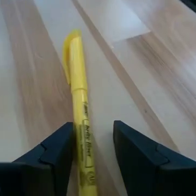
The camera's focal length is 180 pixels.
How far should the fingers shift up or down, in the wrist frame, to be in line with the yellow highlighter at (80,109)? up: 1.7 centimeters
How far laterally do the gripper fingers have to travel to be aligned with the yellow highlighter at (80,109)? left: 0.9 centimeters
